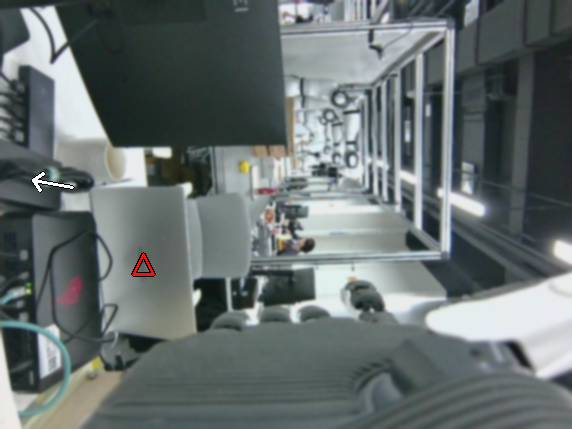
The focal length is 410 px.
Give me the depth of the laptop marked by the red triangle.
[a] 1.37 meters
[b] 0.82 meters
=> b
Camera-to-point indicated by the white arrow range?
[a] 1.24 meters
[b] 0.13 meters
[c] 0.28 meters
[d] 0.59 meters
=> d
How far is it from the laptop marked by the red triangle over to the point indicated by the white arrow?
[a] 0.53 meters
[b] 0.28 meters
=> b
